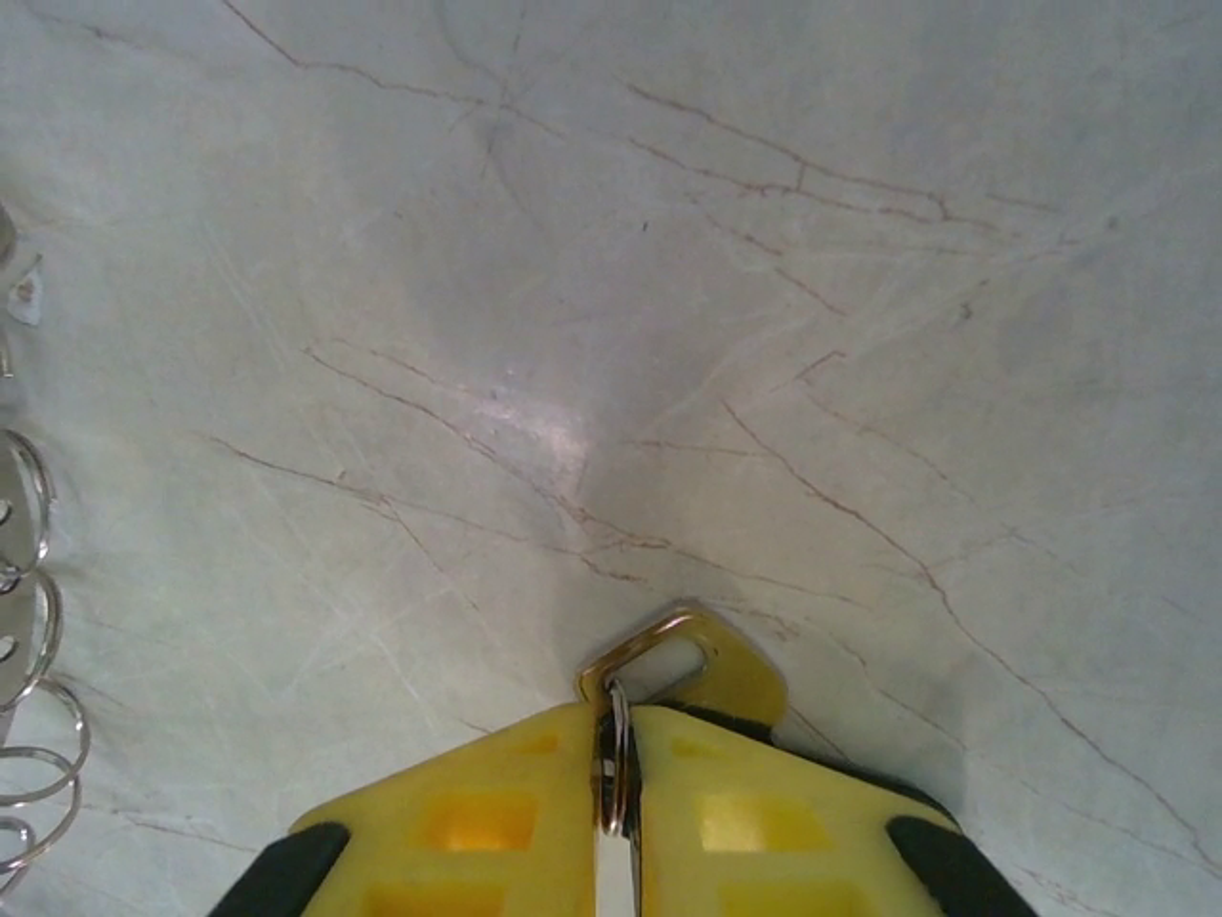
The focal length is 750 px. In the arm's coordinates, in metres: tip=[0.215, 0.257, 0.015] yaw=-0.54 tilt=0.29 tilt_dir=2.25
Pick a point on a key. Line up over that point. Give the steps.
Key: at (673, 656)
Spot straight below the gripper: (626, 712)
Gap right in the picture ≈ 0.006 m
Gap up in the picture ≈ 0.011 m
Picture right, in the arm's axes = (cos(yaw), sin(yaw)) = (cos(-0.54), sin(-0.54)) = (0.858, -0.514)
Picture up, in the arm's axes = (-sin(yaw), cos(yaw)) = (0.514, 0.858)
Move = gap right × picture right + gap up × picture up = 0.006 × (0.858, -0.514) + 0.011 × (0.514, 0.858) = (0.011, 0.006) m
Target = tip + move = (0.215, 0.257) + (0.011, 0.006) = (0.226, 0.263) m
Length of the move = √(0.011² + 0.006²) = 0.013 m
Lined up before the move (within 0.02 m)? 0.013 < 0.02, so yes
